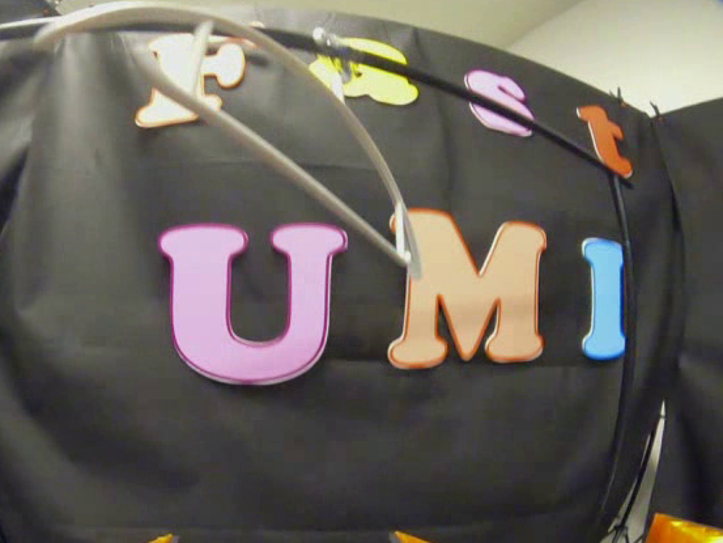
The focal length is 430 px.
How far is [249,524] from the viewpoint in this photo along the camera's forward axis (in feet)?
1.730

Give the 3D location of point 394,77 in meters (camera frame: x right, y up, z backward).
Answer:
(0.089, 0.474, -0.810)

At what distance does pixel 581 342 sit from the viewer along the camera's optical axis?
0.739m

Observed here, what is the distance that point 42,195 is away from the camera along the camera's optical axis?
1.824 feet

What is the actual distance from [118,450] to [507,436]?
65.4 cm

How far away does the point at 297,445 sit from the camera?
1.911 ft

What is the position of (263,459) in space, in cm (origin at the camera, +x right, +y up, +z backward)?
(-14.4, -32.4, -56.3)

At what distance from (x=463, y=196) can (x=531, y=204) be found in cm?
16.3

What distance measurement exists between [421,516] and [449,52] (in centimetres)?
113.4

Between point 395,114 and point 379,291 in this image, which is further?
point 395,114

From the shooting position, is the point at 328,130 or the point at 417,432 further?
the point at 328,130

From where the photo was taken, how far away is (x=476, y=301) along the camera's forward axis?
700 mm

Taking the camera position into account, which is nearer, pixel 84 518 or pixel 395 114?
pixel 84 518

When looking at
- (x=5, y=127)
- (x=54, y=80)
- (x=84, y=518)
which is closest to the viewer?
(x=84, y=518)

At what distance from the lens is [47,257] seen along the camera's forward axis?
0.535m

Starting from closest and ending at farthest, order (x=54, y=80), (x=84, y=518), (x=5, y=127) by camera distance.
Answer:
(x=84, y=518) → (x=5, y=127) → (x=54, y=80)

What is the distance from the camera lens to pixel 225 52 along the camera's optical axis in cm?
72.7

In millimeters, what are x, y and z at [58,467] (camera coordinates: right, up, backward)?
(-460, -324, -445)

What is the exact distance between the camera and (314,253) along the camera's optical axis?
648 millimetres

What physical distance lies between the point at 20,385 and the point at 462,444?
74.2 centimetres

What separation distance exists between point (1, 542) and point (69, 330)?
18.27 inches

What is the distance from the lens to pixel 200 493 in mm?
519

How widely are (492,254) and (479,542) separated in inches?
23.09
